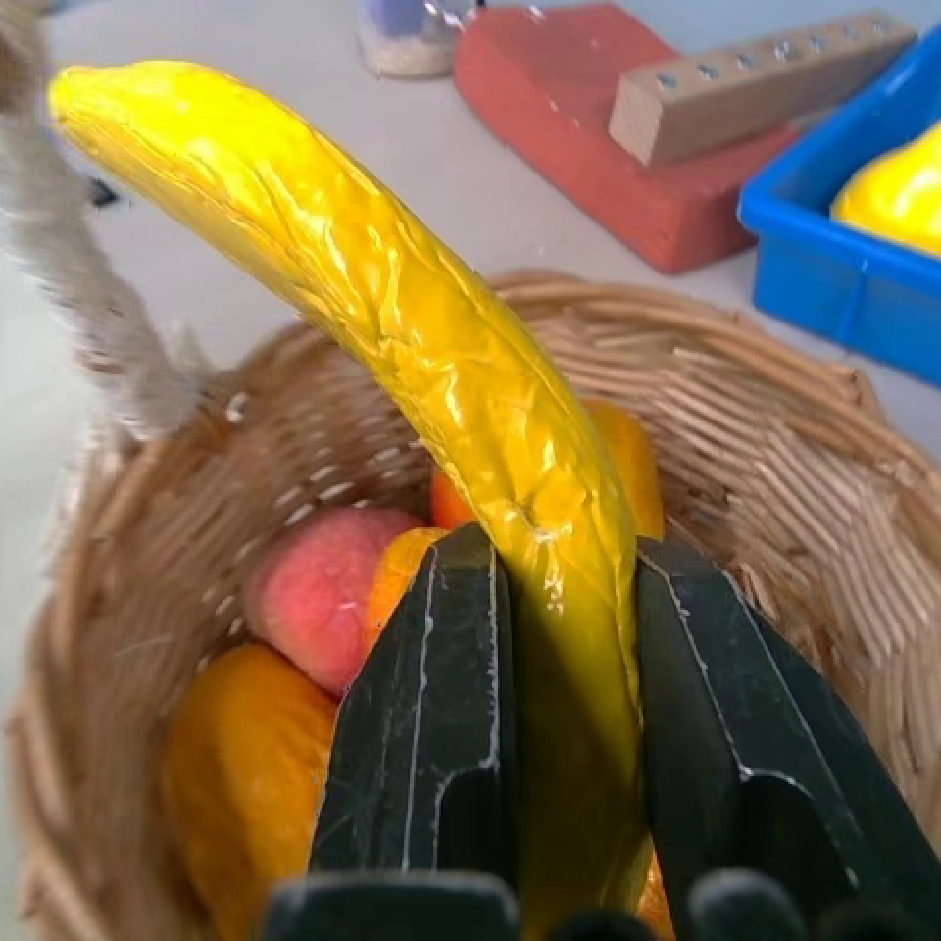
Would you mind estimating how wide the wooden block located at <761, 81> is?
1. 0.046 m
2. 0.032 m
1.
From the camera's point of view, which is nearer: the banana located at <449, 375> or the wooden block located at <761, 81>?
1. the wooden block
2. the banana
2.
